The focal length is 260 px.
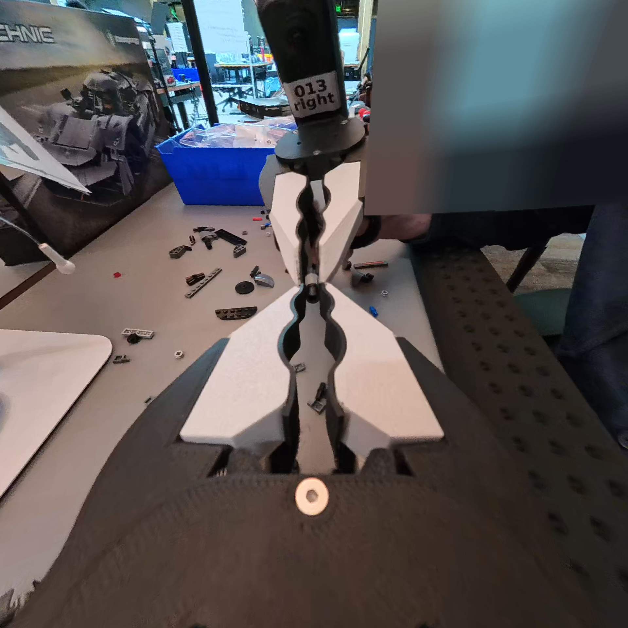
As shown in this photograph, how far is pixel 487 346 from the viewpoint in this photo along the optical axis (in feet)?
0.798

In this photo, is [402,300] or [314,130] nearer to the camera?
[314,130]

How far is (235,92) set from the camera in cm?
461.0

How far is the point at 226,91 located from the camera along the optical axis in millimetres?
4584

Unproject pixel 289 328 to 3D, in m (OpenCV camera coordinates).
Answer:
(-0.009, 0.005, 0.100)

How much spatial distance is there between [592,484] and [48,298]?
0.545 m

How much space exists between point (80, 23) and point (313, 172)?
49.6 cm

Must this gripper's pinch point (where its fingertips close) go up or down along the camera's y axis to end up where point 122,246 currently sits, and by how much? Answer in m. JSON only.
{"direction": "up", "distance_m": 0.091}

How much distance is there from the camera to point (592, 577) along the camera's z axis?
0.444 ft

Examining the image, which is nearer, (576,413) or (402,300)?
(576,413)

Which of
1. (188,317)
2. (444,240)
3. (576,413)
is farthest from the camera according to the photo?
(444,240)

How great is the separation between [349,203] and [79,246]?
464mm

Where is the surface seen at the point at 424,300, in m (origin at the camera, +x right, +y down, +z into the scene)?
(0.131, -0.016, 0.313)

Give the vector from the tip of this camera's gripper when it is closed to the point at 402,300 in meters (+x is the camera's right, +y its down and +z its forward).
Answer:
(0.108, -0.001, 0.169)

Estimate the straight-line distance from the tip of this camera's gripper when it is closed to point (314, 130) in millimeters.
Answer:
148

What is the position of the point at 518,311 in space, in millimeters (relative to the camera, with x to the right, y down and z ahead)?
(215, -3, 277)

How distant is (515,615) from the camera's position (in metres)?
0.037

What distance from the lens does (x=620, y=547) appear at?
14.3 centimetres

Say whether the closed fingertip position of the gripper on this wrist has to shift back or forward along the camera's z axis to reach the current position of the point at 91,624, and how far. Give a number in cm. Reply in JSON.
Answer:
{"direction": "back", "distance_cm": 11.5}

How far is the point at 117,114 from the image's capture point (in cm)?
45.7

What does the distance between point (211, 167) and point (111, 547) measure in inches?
21.06

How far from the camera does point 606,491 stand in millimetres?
162

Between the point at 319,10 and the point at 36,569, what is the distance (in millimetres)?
364

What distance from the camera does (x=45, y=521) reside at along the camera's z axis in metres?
0.170

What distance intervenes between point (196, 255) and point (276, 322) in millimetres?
347

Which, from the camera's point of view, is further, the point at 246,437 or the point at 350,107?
the point at 350,107

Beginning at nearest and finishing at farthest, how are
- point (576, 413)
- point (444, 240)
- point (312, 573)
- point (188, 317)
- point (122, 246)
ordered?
point (312, 573)
point (576, 413)
point (188, 317)
point (444, 240)
point (122, 246)
